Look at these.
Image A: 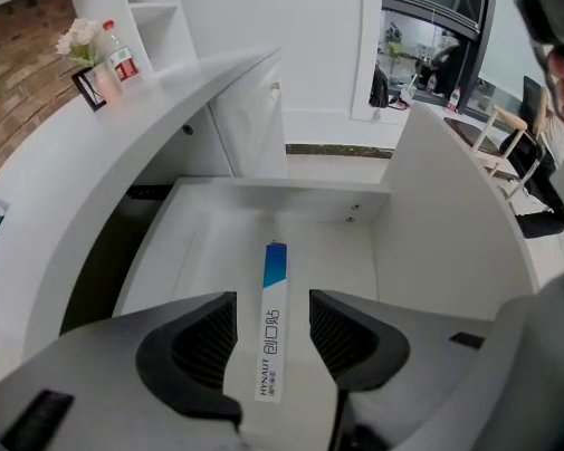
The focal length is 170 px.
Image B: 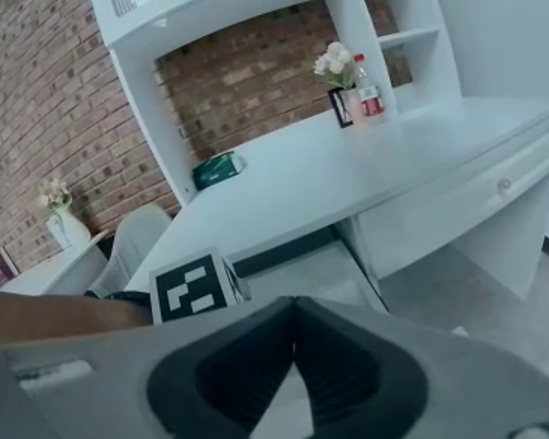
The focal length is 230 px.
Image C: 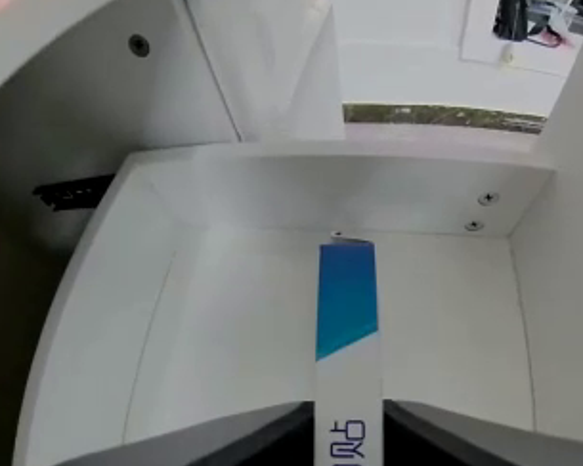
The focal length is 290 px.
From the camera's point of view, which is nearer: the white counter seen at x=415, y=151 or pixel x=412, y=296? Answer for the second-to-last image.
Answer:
the white counter seen at x=415, y=151
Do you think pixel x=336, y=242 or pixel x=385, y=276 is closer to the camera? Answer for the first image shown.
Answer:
pixel x=385, y=276
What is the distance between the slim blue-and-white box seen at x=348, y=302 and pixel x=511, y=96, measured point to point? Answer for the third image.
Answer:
about 135.9 centimeters
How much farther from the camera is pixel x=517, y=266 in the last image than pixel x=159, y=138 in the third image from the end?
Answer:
9.8 centimeters
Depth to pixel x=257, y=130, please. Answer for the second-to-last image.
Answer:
about 89.7 centimeters
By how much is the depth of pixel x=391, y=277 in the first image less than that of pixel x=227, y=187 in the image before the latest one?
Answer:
50.6 centimeters
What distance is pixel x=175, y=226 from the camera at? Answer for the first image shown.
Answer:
about 21.8 centimeters
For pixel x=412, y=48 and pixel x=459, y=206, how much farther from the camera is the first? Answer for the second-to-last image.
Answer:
about 31.1 centimeters
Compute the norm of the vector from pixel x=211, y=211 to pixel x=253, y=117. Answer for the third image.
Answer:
about 8.1 centimeters
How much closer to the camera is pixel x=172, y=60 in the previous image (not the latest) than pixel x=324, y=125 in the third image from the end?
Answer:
29.5 centimeters
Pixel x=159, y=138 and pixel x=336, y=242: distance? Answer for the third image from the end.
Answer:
about 24.5 centimeters
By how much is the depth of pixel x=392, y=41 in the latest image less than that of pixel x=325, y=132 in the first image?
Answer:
17.2 centimeters
